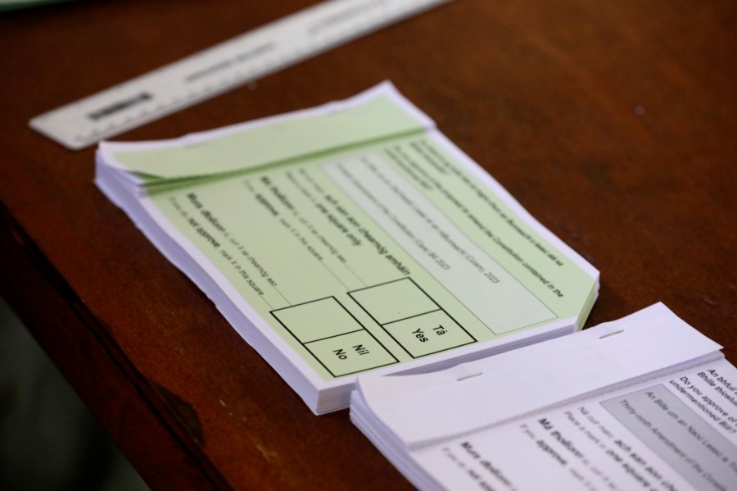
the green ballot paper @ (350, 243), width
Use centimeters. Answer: 15.0
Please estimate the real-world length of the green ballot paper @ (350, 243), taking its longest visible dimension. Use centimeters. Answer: 23.5
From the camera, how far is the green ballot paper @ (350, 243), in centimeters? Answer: 63.0
